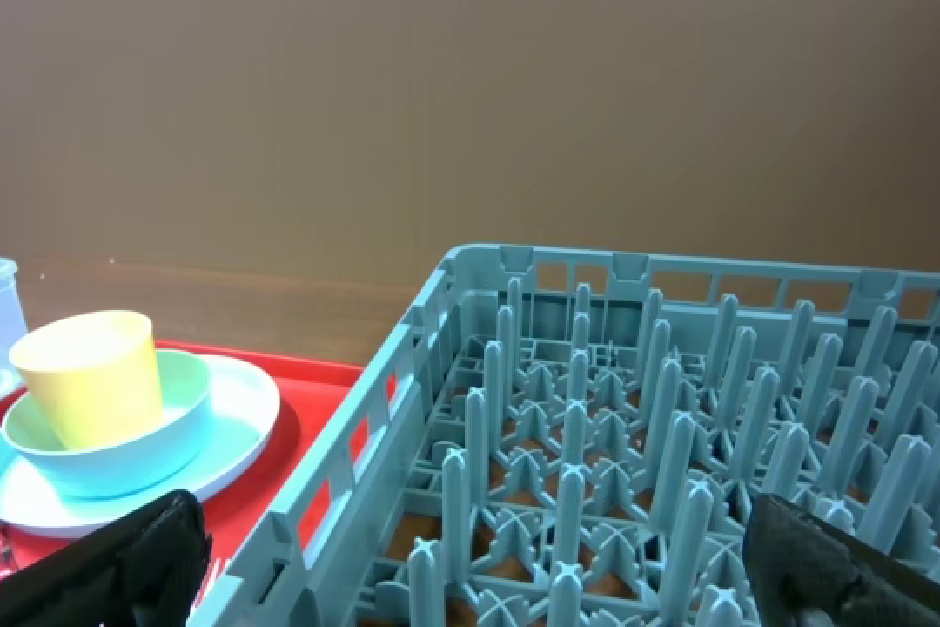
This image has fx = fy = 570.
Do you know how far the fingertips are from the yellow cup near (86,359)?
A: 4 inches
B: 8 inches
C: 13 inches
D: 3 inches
C
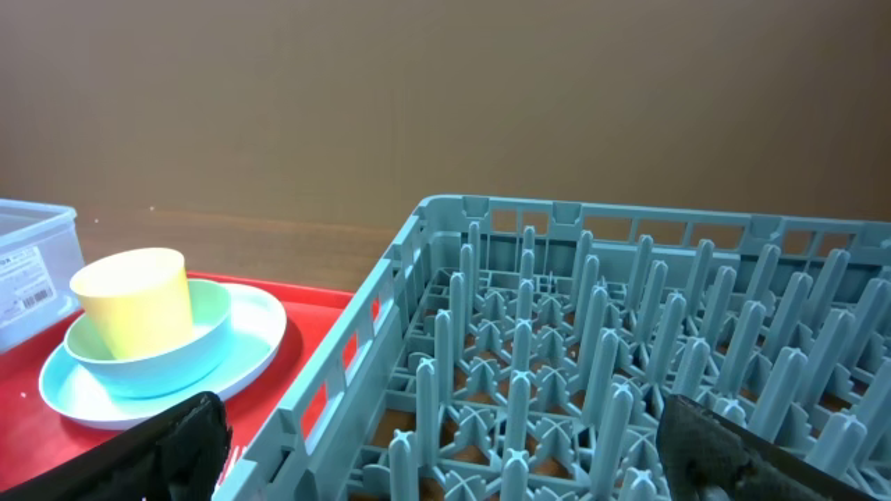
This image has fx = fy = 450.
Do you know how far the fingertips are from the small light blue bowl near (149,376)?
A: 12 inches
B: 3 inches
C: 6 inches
A
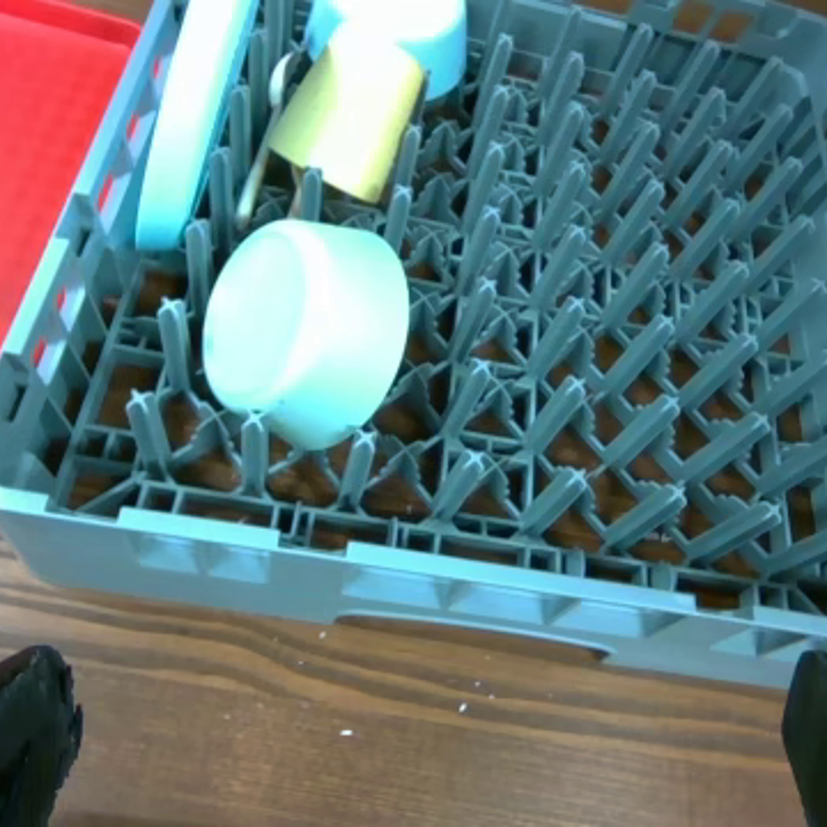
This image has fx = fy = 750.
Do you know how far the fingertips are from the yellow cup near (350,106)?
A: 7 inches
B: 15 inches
B
